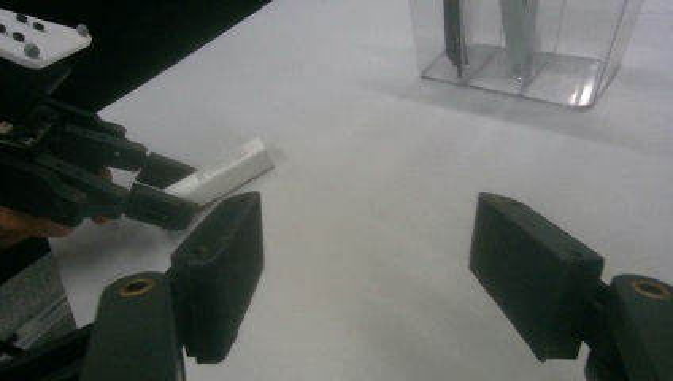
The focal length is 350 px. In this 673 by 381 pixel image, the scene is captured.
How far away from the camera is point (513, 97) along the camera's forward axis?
0.795 feet

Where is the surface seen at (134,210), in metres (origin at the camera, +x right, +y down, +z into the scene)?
(-0.129, 0.013, 0.219)

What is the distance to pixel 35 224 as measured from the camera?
20.7 cm

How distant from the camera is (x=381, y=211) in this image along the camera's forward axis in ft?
0.682

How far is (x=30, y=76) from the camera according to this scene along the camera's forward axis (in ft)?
0.618

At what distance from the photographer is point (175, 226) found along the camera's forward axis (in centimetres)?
23.4

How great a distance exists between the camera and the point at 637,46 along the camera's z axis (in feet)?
0.791

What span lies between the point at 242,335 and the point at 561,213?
0.176m

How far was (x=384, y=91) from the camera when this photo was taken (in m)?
0.291

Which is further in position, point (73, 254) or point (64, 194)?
point (73, 254)

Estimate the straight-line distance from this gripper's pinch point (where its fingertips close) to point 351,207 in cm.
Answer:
10.5

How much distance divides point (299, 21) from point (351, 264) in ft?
1.222

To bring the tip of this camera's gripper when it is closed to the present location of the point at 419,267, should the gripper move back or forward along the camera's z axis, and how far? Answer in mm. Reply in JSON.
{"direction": "forward", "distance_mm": 65}

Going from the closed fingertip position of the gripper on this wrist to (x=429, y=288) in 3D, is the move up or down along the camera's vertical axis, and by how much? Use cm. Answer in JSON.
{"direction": "down", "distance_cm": 4.1}

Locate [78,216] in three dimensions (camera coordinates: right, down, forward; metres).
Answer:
(-0.142, 0.014, 0.188)

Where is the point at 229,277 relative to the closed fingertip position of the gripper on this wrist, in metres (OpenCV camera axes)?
(-0.031, 0.011, -0.041)

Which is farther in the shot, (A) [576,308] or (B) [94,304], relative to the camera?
(B) [94,304]

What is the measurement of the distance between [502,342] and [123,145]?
0.260 metres

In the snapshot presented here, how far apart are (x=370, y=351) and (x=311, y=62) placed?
293 millimetres

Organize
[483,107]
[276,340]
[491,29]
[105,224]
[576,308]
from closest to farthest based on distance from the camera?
[576,308]
[276,340]
[491,29]
[483,107]
[105,224]

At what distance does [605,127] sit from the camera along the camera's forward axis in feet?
0.665

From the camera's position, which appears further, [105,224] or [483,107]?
[105,224]

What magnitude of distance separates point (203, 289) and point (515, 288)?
0.224 ft

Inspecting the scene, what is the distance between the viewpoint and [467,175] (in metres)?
0.208

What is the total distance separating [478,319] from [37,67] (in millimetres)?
254

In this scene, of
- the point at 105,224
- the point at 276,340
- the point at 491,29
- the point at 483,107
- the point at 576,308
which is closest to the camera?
the point at 576,308

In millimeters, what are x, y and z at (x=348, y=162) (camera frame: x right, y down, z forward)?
(9, -20, 244)
